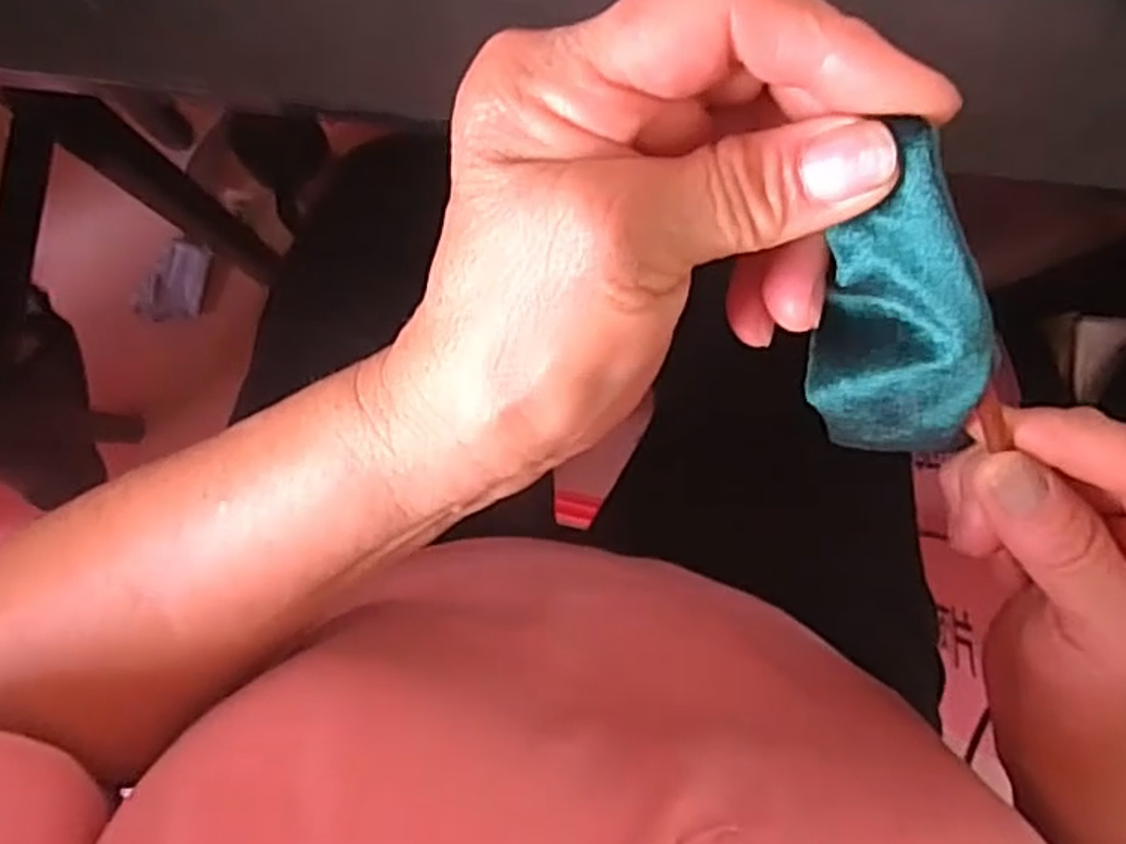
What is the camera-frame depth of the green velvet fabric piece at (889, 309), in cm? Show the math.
Edge pixels: (923, 121), (872, 453)
Actual size across the line of sight ≈ 8.0 cm
Size in the image = sqrt((923 - 872)^2 + (453 - 121)^2) = 336 px
Focal length ≈ 890 px
Distance = focal length * actual size / size in the image = 890 * 8.0 / 336 = 21.2 cm
